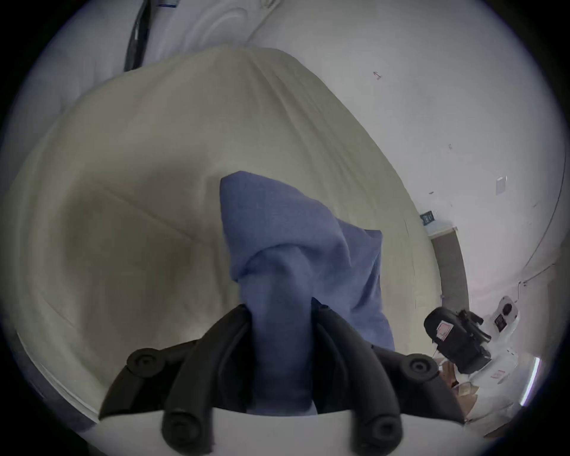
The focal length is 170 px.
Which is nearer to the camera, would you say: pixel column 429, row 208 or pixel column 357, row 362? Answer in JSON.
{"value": "pixel column 357, row 362"}
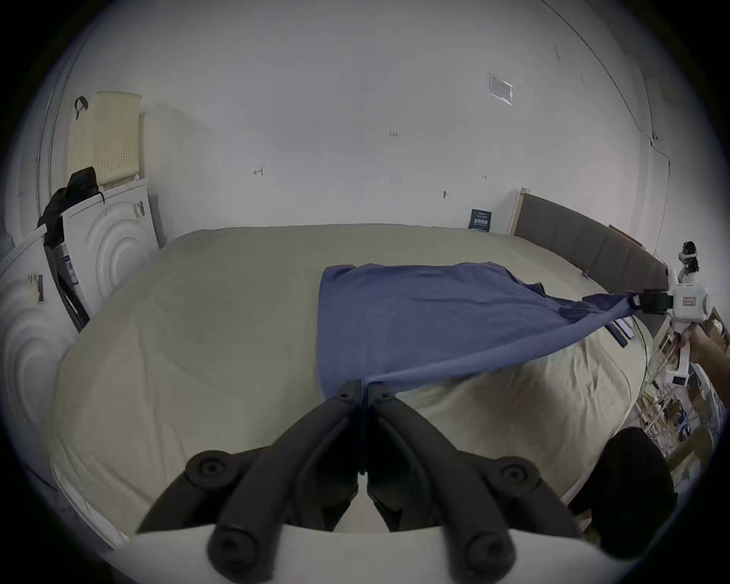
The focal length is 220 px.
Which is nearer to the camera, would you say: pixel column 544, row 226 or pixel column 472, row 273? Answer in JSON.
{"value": "pixel column 472, row 273"}
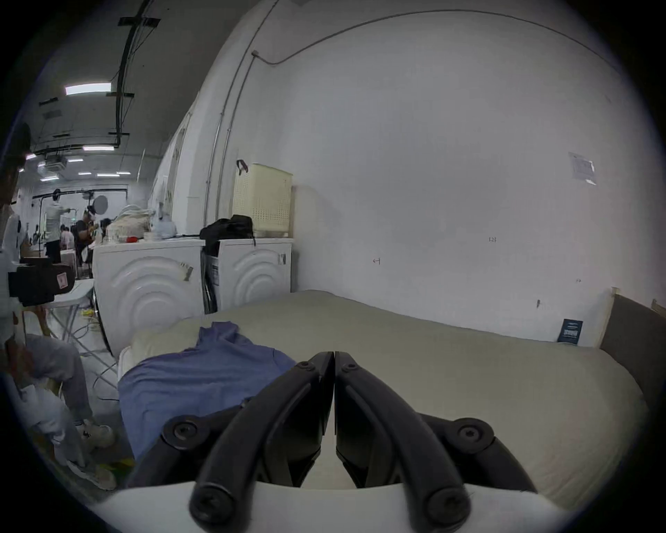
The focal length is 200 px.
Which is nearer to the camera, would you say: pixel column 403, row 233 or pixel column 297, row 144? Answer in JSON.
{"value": "pixel column 403, row 233"}
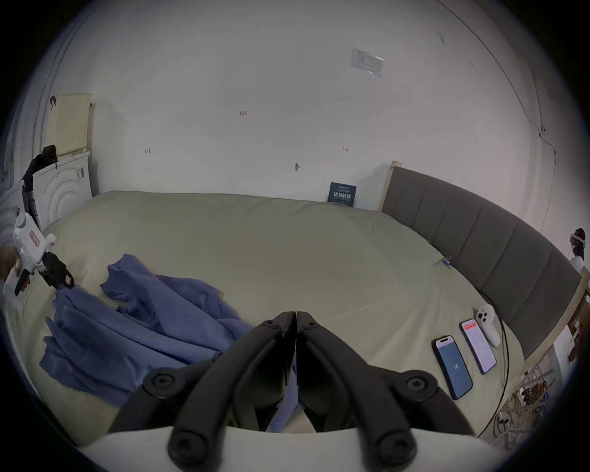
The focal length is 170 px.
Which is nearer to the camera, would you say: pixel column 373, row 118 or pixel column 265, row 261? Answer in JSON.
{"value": "pixel column 265, row 261"}
